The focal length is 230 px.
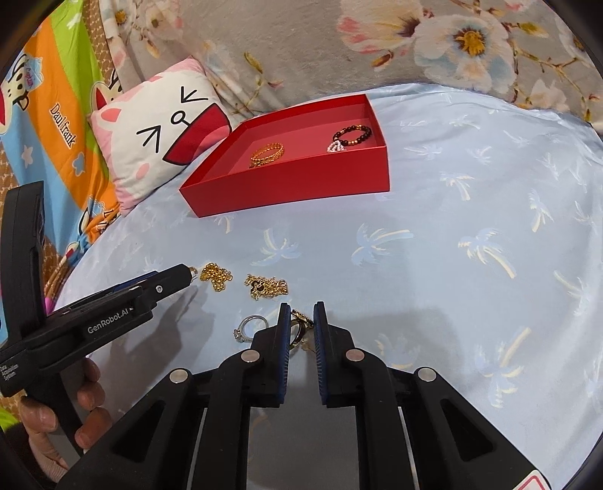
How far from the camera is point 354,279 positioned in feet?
0.520

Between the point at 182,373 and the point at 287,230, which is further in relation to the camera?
the point at 287,230

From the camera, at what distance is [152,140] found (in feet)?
1.311

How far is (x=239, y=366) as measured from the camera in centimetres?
7.1

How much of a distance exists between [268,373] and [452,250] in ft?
0.494

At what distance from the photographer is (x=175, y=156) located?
438 millimetres

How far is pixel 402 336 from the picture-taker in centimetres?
12.1

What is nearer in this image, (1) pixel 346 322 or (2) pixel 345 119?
(1) pixel 346 322

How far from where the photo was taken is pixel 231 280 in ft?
0.624

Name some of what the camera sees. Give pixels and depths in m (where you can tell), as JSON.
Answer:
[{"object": "colourful cartoon sheet", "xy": [49, 124]}, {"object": "dark bead bracelet", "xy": [352, 135]}, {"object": "silver ring", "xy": [251, 327]}, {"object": "cartoon-face pillow", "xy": [158, 136], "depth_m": 0.403}, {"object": "red open box", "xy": [286, 181], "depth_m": 0.224}, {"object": "gold ring", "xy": [300, 324]}]

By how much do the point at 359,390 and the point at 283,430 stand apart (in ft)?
0.231

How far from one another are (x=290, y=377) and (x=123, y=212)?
55.9 centimetres

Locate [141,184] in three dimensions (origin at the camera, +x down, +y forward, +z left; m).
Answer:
(-0.157, 0.424, 0.367)

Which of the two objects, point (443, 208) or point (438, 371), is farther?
point (443, 208)

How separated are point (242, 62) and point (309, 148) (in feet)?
1.151

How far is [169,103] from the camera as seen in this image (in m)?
0.396

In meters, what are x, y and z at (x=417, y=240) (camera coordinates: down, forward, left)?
(-0.010, 0.165, -0.088)

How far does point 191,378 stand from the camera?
0.212ft
